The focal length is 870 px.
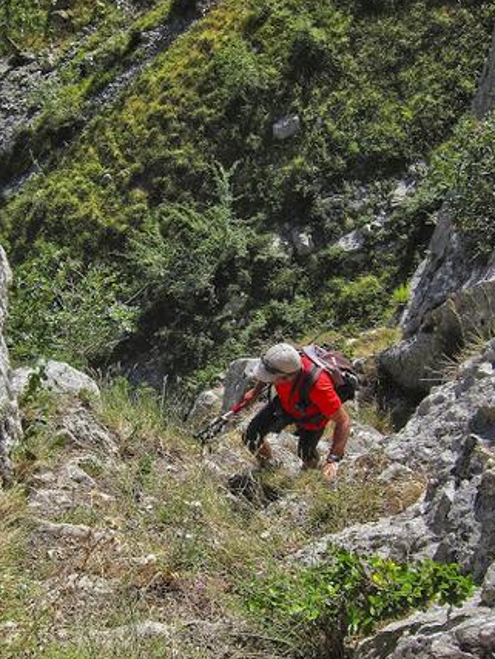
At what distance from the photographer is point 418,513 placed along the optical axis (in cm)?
532

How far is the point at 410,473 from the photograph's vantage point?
6.14 meters

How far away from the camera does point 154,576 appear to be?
16.2ft

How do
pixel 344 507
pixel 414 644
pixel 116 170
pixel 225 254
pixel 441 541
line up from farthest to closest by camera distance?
pixel 116 170 > pixel 225 254 > pixel 344 507 > pixel 441 541 > pixel 414 644

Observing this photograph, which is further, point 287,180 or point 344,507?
point 287,180

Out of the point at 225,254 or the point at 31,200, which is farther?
the point at 31,200

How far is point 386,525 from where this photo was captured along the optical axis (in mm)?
5295

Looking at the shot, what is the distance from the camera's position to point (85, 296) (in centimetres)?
1056

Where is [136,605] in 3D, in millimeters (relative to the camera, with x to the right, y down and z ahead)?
(-564, 1409, 4360)

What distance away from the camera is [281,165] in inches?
609

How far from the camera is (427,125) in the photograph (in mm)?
14682

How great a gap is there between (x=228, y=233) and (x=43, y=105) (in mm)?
8144

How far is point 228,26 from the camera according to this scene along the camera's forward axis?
18.4 meters

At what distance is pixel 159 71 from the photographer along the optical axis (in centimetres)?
1863

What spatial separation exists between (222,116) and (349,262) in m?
4.68

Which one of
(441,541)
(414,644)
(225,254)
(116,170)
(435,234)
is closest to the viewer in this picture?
(414,644)

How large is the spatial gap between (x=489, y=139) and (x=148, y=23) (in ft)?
39.7

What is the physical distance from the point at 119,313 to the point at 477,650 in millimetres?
6888

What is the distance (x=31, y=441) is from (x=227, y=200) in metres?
9.19

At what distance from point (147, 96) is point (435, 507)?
1481cm

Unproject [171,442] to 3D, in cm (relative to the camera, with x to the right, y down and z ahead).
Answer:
(-64, 96, 732)

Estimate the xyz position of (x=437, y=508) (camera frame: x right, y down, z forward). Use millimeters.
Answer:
(1080, 1024, 4981)

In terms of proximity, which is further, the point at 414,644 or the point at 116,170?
the point at 116,170
